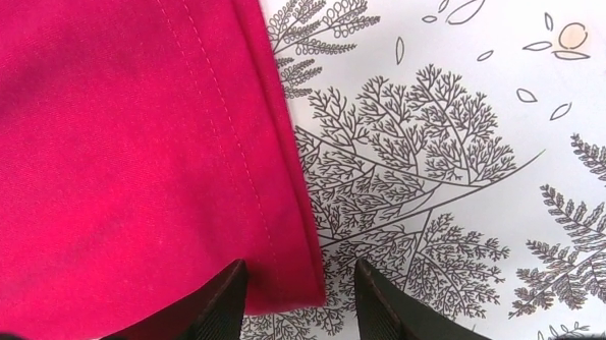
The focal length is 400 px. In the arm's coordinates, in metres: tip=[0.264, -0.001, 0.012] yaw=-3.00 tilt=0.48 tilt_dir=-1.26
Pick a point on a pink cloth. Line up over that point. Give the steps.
Pink cloth: at (138, 167)
Where the gripper would land: (299, 266)
Offset right in the image ≈ -0.057 m
Offset up in the image ≈ 0.037 m
Image right, in the arm's axes = (cos(yaw), sin(yaw)) = (cos(-3.00), sin(-3.00)) = (-0.990, -0.141)
Image up, in the arm's axes = (-sin(yaw), cos(yaw)) = (0.141, -0.990)
Move = offset right × image right + offset up × image up = -0.057 × (-0.990, -0.141) + 0.037 × (0.141, -0.990) = (0.062, -0.029) m
Goal = tip + move = (0.264, -0.001) + (0.062, -0.029) = (0.326, -0.030) m
Distance to move = √(0.062² + (-0.029)²) = 0.068 m
Lined up to begin with (within 0.02 m)? 0.068 ≥ 0.02, so no
